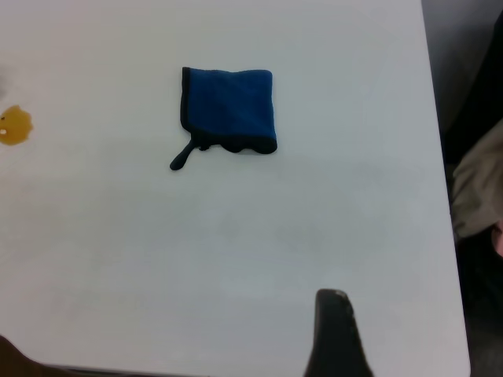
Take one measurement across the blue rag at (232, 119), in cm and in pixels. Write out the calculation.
Physical size: about 11.0 cm
Endpoints: (181, 118), (272, 121)
Size in the image = sqrt((272 - 181)^2 + (121 - 118)^2) = 91 px
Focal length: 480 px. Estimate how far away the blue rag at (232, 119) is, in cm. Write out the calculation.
Depth = focal length * physical size / size in the image = 480 * 11.0 / 91 = 58.0 cm
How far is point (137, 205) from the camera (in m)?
0.523
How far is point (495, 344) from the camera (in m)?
0.849
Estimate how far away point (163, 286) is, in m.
0.486
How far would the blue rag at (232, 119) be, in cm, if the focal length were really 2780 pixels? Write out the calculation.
Depth = focal length * physical size / size in the image = 2780 * 11.0 / 91 = 336.0 cm
